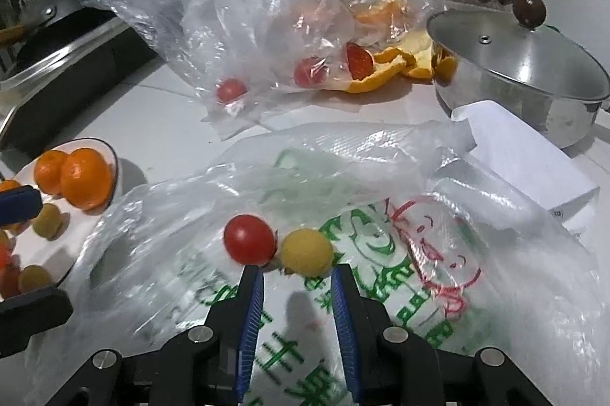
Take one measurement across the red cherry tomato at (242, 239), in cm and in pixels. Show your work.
Real size ≈ 2.8 cm
Edge pixels: (222, 238), (277, 241)
Size in pixels = √((277 − 222)² + (241 − 238)²) = 55 px
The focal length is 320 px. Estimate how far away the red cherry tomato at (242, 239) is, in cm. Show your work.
Distance = focal length × real size ÷ size in pixels = 320 × 2.8 ÷ 55 = 16.3 cm
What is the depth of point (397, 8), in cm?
28.8
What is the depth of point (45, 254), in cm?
18.6
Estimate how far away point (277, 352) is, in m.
0.138
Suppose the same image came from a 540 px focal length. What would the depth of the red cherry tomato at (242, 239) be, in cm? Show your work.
Distance = focal length × real size ÷ size in pixels = 540 × 2.8 ÷ 55 = 27.5 cm
